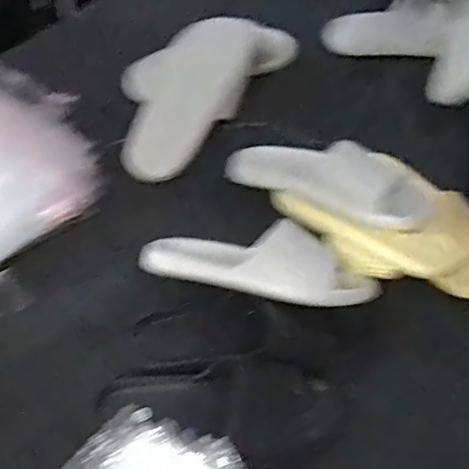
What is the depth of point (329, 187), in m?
0.696
